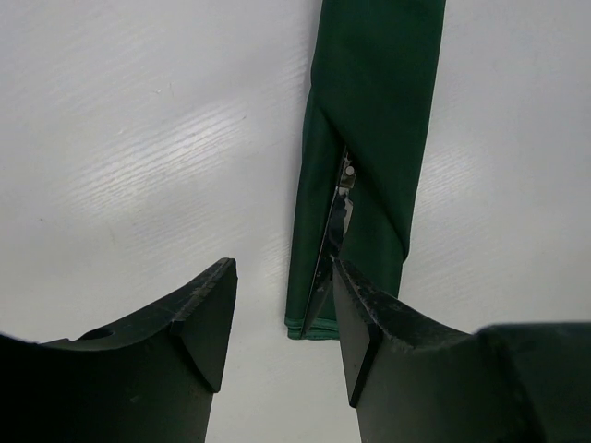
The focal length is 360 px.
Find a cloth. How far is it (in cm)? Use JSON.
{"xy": [374, 65], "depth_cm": 21.8}
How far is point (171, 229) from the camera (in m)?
0.258
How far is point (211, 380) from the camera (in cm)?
10.7
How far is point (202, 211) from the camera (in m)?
0.257
